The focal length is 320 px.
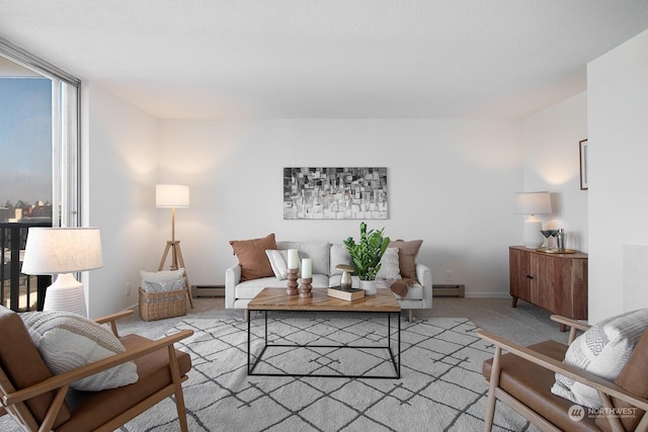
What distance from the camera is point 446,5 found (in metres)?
2.04

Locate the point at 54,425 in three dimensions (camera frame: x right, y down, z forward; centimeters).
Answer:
(-100, 78, 120)

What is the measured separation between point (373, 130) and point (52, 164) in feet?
11.9

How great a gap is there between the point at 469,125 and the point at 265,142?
2861mm

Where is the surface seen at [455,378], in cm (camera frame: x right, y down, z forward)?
(92, 114, 226)

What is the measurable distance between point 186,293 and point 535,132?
4.90 meters

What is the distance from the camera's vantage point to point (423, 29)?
7.58 ft

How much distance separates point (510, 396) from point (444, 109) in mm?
3458

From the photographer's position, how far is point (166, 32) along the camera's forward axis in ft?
7.78

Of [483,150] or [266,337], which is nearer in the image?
[266,337]

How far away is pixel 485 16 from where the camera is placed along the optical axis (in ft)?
7.09

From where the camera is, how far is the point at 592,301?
2.81m

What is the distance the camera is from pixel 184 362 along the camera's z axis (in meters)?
1.71

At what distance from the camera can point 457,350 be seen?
2.72 meters

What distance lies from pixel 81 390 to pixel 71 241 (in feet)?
3.19

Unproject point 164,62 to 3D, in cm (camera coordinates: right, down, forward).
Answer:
(-140, -135, 283)

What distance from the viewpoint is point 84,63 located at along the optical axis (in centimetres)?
285

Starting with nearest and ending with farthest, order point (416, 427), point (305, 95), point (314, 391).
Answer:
point (416, 427), point (314, 391), point (305, 95)

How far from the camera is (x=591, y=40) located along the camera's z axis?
2465 millimetres

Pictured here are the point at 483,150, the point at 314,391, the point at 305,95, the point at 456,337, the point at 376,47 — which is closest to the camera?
the point at 314,391

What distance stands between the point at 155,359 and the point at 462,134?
174 inches

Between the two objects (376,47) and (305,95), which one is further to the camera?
(305,95)
